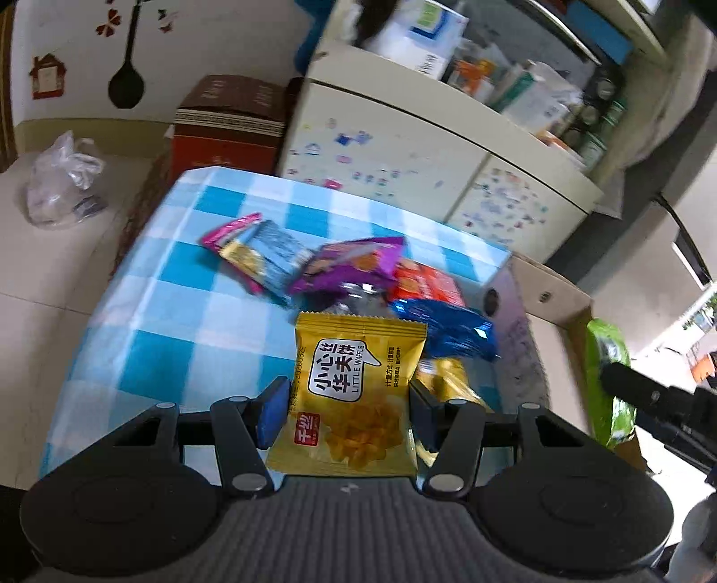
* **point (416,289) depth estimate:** 31.1 cm.
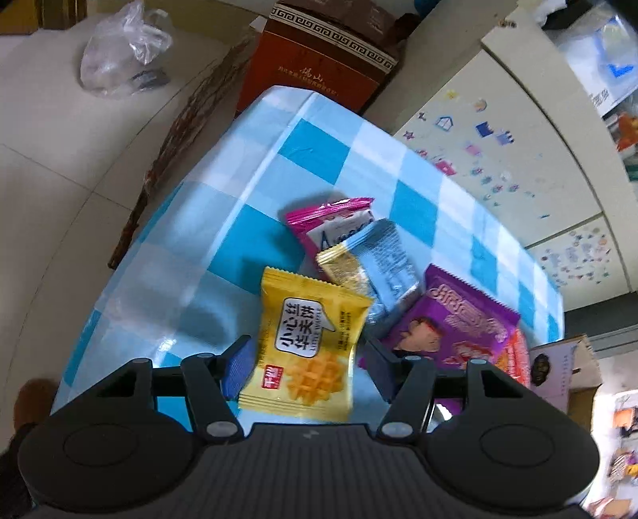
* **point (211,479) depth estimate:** 4.4 cm.
